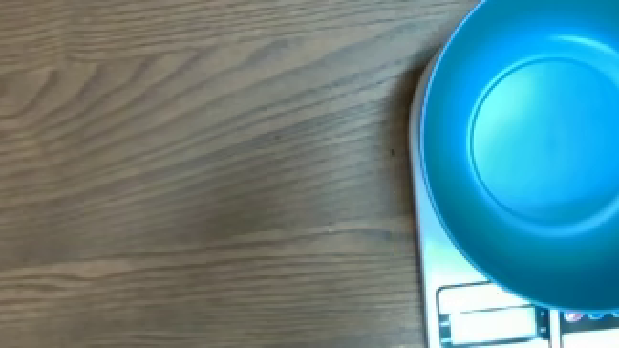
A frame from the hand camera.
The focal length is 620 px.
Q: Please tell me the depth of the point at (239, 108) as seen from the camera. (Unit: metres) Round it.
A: 0.39 metres.
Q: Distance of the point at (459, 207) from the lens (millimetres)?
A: 334 millimetres.
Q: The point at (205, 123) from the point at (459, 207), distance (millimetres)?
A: 166 millimetres.
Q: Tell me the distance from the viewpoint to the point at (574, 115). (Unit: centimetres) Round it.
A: 35 centimetres.
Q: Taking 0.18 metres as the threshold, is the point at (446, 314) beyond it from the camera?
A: Yes.
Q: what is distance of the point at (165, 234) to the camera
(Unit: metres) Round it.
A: 0.40 metres.
